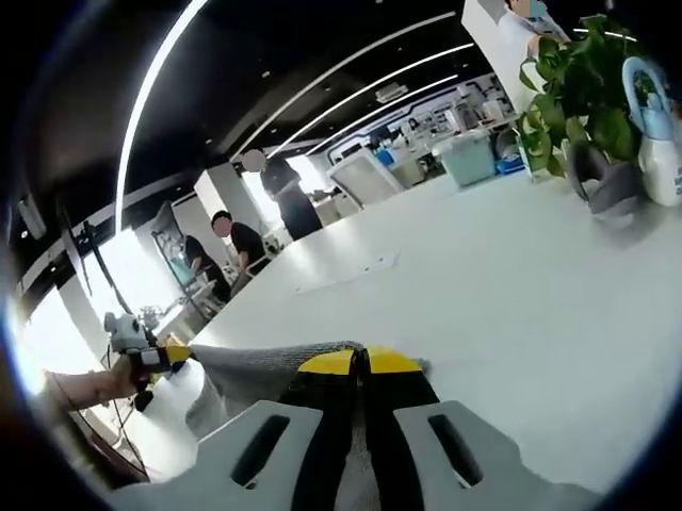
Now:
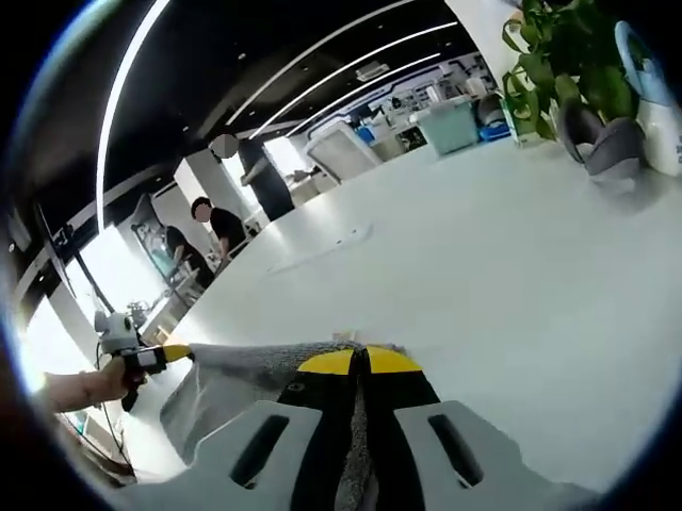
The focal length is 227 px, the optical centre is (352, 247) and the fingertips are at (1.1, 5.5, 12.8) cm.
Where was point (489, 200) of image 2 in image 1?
[504, 236]
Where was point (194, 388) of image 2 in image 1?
[214, 394]
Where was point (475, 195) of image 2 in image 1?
[492, 230]
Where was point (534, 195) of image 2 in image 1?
[542, 232]
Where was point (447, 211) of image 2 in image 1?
[466, 245]
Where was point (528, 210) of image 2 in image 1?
[536, 246]
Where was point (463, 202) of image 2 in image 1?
[480, 237]
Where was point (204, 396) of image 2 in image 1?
[227, 403]
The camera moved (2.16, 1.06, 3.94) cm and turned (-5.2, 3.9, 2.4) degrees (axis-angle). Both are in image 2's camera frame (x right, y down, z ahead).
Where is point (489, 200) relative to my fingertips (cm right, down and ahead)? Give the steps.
Match in image 1: (504, 236)
Lens distortion: too large to triangulate
Depth ≈ 25.4 cm
Right of the camera ≈ 18.0 cm
Down from the camera ≈ -6.2 cm
Offset = (right, down, depth) − fingertips = (18.0, -6.2, 25.4) − (1.1, 5.5, 12.8) = (16.9, -11.7, 12.6) cm
If I closed now, would that point be between the fingertips? no
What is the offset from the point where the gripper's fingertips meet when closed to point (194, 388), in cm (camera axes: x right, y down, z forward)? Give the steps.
Match in image 1: (214, 394)
Lens distortion: too large to triangulate
Depth ≈ 19.8 cm
Right of the camera ≈ -20.9 cm
Down from the camera ≈ 18.5 cm
Offset = (right, down, depth) − fingertips = (-20.9, 18.5, 19.8) − (1.1, 5.5, 12.8) = (-22.0, 13.0, 7.0) cm
If I closed now, would that point be between the fingertips? no
